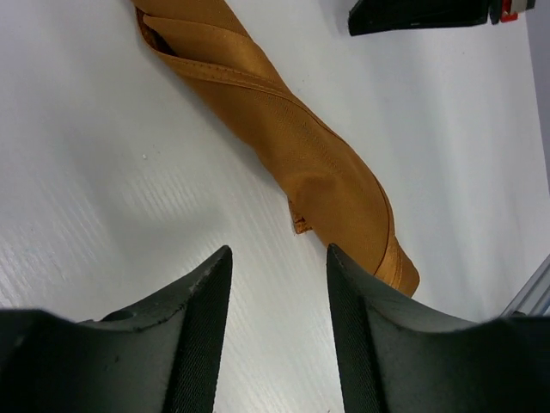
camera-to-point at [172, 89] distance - 18 centimeters.
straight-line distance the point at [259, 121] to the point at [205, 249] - 8 centimeters.
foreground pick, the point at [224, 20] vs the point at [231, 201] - The point at [224, 20].
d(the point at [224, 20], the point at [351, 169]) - 11 centimeters.
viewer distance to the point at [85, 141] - 16 centimeters.
